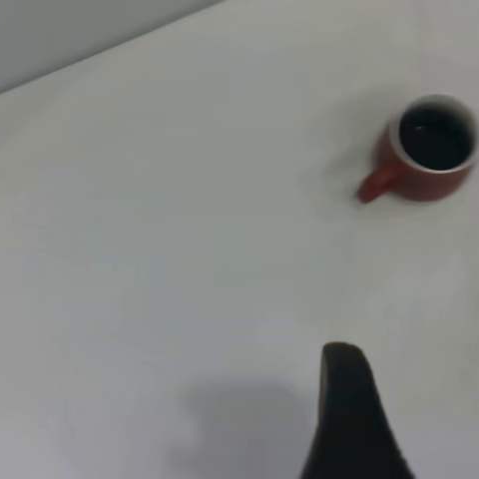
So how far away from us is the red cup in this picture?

~606 millimeters

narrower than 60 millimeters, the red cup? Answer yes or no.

no

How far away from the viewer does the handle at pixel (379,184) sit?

~610 millimeters

